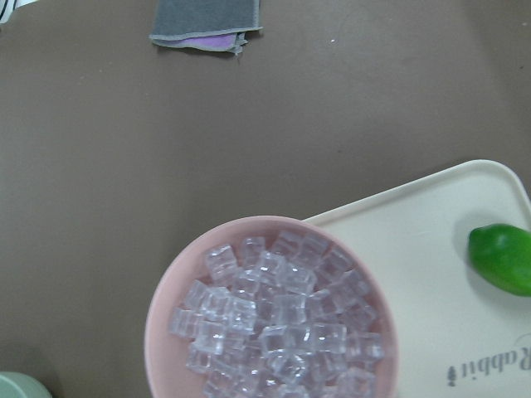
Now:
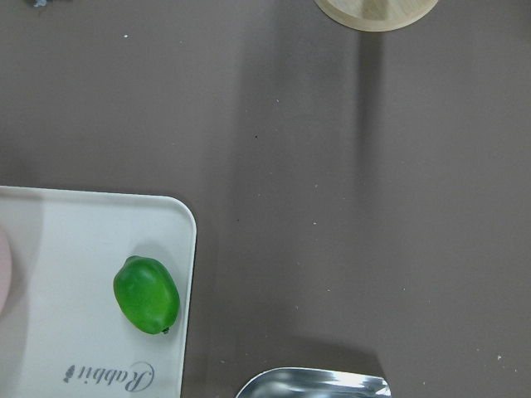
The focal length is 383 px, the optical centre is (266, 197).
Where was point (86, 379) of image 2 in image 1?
[473, 375]
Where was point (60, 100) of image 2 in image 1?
[301, 125]
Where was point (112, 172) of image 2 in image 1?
[388, 167]
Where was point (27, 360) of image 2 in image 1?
[400, 379]
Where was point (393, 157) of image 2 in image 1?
out of view
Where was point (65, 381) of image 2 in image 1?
[451, 385]
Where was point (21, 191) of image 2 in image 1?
[309, 222]
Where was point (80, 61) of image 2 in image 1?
[301, 82]
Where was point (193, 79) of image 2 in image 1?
[423, 45]
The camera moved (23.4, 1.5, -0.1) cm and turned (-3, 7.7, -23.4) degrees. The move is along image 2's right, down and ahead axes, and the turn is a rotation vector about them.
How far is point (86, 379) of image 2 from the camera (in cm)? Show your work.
Same point in image 1: (473, 375)
Lens distortion: small
With the camera's turn undone = (473, 375) rotated by (3, -7.7, 23.4) degrees = (332, 396)
Shift in x = 332 − 86 = 246 px
Pixels from centre = 332 − 266 = 66 px
Depth = (focal length × move right − pixels from centre × move ahead) / shift = (383 × 23.4 − 66 × (-0.1)) / 246 = (8962.2 − (-6.6)) / 246 = 8968.8 / 246 = 36.5 cm
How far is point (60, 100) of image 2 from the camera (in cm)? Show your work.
Same point in image 1: (301, 125)
Lens distortion: small
With the camera's turn undone = (301, 125) rotated by (3, -7.7, 23.4) degrees = (281, 115)
Shift in x = 281 − 60 = 221 px
Pixels from centre = 281 − 266 = 15 px
Depth = (focal length × move right − pixels from centre × move ahead) / shift = (383 × 23.4 − 15 × (-0.1)) / 221 = (8962.2 − (-1.5)) / 221 = 8963.7 / 221 = 40.6 cm
